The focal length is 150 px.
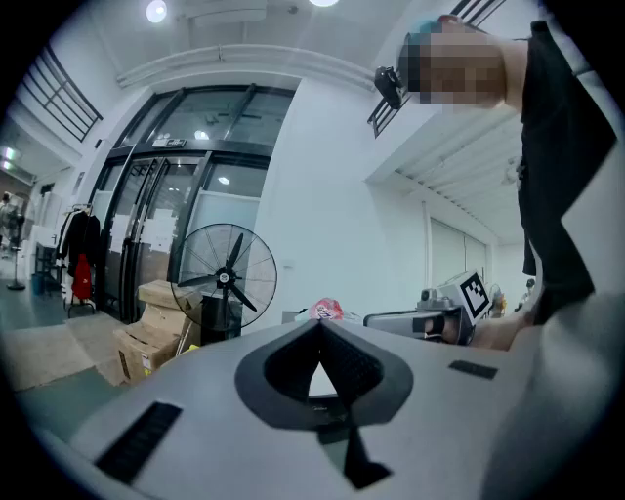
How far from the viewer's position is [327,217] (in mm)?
1526

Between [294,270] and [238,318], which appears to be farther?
[294,270]

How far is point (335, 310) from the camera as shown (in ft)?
2.752

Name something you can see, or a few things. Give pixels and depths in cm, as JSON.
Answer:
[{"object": "fan", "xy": [227, 277], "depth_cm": 90.4}]

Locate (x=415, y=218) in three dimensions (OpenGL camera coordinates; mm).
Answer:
(1475, 447, -1891)

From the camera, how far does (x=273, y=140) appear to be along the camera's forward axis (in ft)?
6.064

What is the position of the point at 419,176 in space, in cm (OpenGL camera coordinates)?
(147.8, 102.7, -170.0)

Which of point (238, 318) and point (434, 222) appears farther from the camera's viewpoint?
point (434, 222)

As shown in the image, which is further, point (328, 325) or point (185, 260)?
point (185, 260)

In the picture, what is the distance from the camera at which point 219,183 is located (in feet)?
5.475

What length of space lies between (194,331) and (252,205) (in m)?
1.505

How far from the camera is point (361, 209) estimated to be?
164.8cm

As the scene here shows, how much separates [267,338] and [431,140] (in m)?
1.722

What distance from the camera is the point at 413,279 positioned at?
175.8cm

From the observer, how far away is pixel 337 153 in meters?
1.657

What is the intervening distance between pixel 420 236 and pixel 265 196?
2126mm

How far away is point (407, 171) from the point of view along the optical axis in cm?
166.7

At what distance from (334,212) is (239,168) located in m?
1.456
